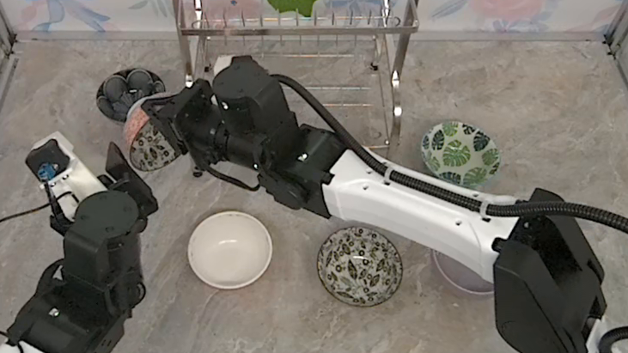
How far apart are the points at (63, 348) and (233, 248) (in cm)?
39.4
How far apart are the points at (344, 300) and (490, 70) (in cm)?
53.8
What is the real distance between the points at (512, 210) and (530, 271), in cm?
5.8
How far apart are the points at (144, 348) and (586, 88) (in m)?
0.87
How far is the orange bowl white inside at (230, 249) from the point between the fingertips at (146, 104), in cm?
26.2
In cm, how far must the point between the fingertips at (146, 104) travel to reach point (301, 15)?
24.2
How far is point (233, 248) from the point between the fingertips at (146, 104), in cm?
26.0
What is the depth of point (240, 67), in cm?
66.3
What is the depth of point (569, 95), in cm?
114.7
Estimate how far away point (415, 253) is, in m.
0.95
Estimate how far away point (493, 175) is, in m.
0.98
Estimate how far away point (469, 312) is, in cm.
89.7
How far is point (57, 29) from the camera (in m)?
1.26
